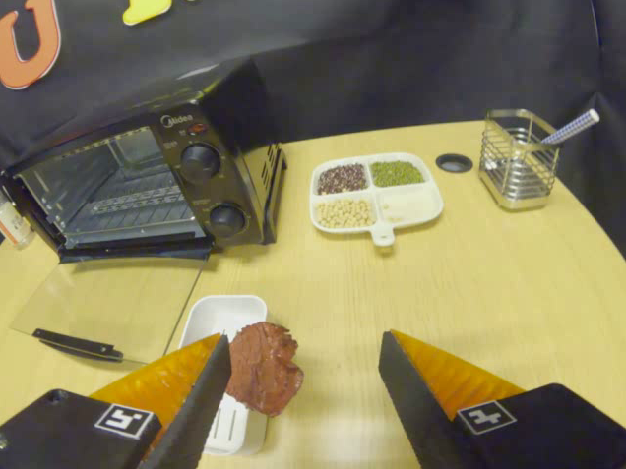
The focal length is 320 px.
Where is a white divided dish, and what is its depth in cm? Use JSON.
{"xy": [419, 212], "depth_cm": 33.7}
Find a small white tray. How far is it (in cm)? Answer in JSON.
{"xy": [225, 319], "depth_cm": 24.7}
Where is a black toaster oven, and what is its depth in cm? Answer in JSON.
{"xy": [150, 181], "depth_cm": 44.4}
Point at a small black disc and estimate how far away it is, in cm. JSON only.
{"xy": [454, 162], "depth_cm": 41.7}
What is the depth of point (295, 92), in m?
0.588
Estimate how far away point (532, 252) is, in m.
0.272
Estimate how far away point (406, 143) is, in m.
0.485
